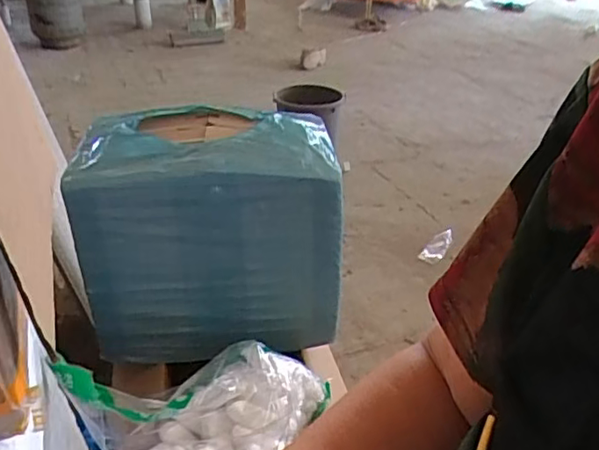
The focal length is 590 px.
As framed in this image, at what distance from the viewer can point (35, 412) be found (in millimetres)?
397

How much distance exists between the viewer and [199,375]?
0.851m

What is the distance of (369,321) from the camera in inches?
60.28

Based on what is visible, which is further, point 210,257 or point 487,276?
point 210,257

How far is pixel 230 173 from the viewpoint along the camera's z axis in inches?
34.62

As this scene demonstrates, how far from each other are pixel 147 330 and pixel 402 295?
821 millimetres

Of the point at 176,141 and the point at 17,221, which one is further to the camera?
the point at 176,141

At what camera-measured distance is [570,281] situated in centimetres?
22.5

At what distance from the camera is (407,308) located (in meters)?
1.557

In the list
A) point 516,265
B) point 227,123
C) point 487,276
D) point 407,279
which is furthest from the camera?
point 407,279

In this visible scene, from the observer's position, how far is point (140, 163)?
35.28 inches

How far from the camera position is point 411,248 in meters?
1.915

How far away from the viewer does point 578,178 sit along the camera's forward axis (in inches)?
9.35

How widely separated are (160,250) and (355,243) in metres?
1.043

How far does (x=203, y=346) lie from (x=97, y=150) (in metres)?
0.380

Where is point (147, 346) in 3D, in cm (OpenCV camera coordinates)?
(-26.2, 20.9, 101.7)

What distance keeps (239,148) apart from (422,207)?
1384 millimetres

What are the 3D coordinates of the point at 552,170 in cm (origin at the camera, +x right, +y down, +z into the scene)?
(10.5, -2.2, 24.6)

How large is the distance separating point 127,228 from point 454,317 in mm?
678

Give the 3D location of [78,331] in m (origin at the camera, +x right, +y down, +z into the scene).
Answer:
(-0.483, 0.233, 1.293)

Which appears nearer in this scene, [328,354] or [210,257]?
[210,257]

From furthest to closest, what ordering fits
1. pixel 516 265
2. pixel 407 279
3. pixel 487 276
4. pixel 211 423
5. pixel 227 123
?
pixel 407 279
pixel 227 123
pixel 211 423
pixel 487 276
pixel 516 265

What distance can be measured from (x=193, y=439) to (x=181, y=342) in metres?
0.210
